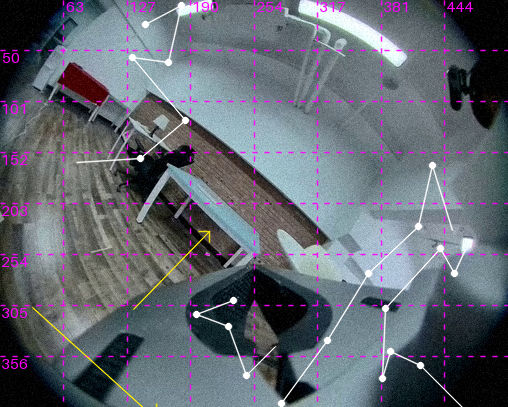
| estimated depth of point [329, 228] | 1.66 m |
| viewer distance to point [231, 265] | 1.79 m |
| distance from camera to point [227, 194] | 1.84 m |
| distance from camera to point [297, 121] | 1.72 m |
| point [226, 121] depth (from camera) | 1.74 m |
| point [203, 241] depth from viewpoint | 1.82 m |
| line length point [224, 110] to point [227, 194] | 1.49 m |
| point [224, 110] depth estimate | 1.75 m |
